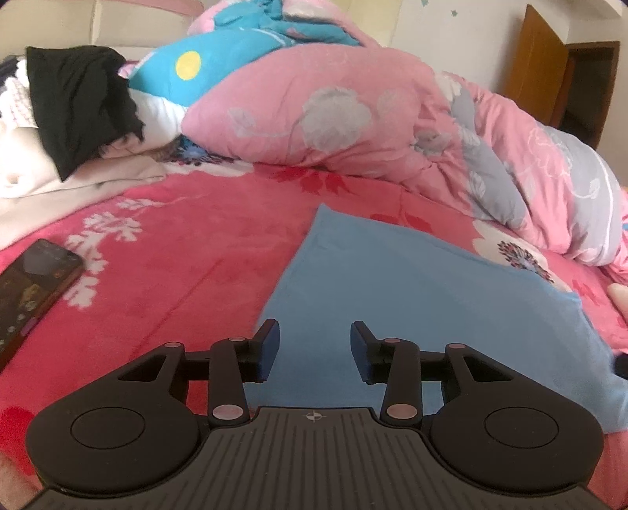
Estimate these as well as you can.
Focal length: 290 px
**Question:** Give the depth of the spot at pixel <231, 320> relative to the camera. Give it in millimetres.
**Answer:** The depth is 183 mm.

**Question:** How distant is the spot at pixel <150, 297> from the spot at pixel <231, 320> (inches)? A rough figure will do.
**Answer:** About 2 in.

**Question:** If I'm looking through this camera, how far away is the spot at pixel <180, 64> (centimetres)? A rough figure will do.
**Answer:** I'd estimate 41 cm.

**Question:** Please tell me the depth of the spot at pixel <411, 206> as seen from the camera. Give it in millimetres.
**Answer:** It's about 473 mm away.

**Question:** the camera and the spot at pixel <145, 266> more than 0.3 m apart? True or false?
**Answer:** False.

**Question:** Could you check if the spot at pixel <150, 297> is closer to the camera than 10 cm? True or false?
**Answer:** False.

